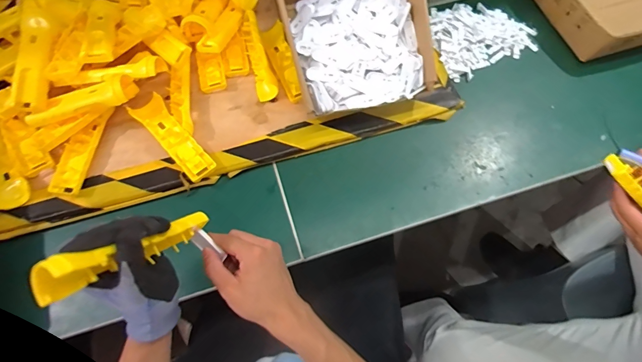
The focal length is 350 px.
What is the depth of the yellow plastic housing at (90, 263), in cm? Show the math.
Edges: (31, 289), (207, 215)
Real span ≈ 19.0 cm
Apparent span = √((207 − 31)² + (289 − 215)²) = 191 px
Depth = focal length × real span ÷ apparent span = 350 × 19.0 ÷ 191 = 34.8 cm
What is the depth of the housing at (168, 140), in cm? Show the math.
Edges: (126, 106), (197, 182)
Real span ≈ 16.3 cm
Apparent span = √((197 − 126)² + (182 − 106)²) = 104 px
Depth = focal length × real span ÷ apparent span = 350 × 16.3 ÷ 104 = 54.9 cm
